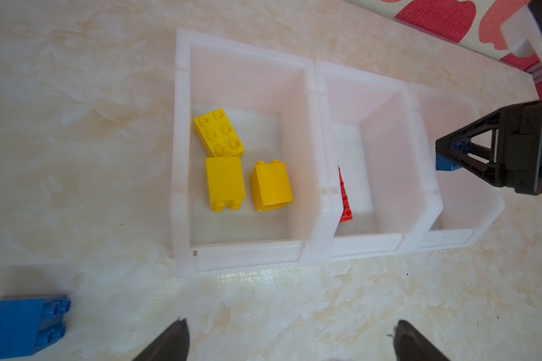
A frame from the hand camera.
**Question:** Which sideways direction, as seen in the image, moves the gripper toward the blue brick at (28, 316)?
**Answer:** left

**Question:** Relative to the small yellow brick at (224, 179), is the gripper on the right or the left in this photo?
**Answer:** right

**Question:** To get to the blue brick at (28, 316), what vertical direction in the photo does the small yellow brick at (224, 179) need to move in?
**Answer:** down

